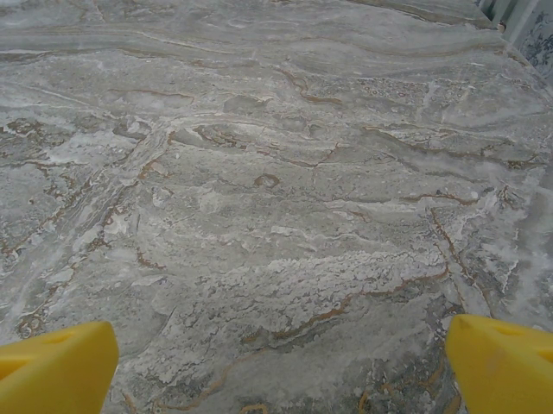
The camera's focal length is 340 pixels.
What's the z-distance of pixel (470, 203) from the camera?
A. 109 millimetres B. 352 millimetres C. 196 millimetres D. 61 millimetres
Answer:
C
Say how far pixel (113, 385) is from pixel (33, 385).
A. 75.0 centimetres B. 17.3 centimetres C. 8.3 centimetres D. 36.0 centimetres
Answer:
C
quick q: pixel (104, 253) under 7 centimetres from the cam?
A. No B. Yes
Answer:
A
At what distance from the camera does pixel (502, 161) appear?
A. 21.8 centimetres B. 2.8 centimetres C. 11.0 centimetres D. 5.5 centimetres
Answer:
A
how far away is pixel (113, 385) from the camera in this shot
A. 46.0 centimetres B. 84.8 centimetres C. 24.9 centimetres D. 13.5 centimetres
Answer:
D
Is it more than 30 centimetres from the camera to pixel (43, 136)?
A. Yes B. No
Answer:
B
